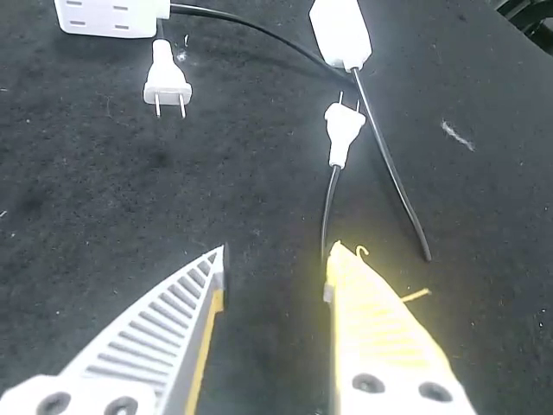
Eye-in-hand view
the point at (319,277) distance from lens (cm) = 19.9
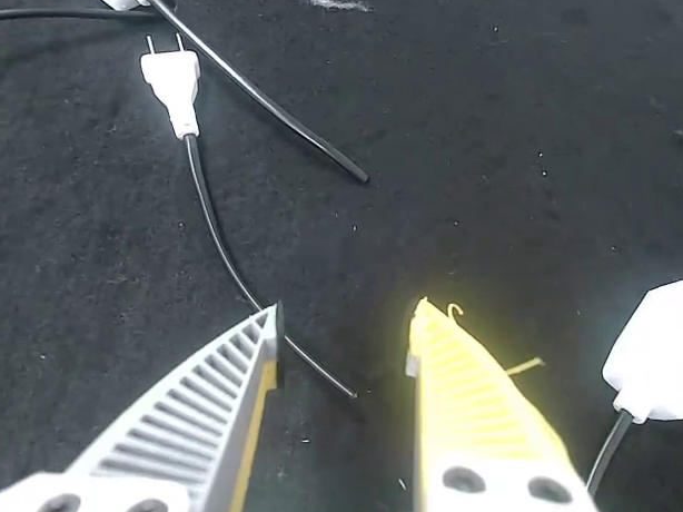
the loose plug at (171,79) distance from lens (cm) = 21.0
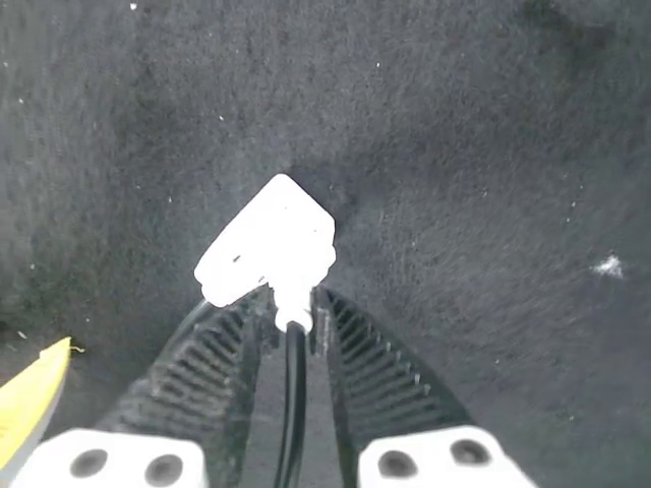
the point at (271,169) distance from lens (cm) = 17.1
